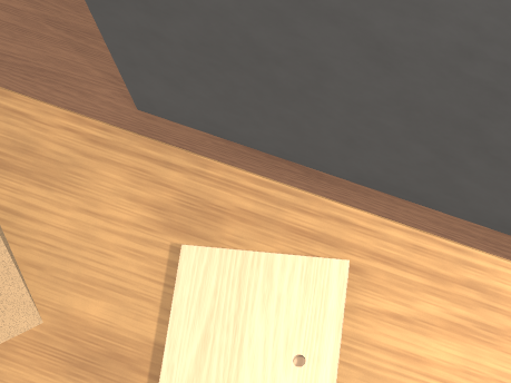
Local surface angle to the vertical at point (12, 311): 74 deg
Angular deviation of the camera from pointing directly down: 22 deg
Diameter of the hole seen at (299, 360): 10 mm
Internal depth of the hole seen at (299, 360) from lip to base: 8 mm
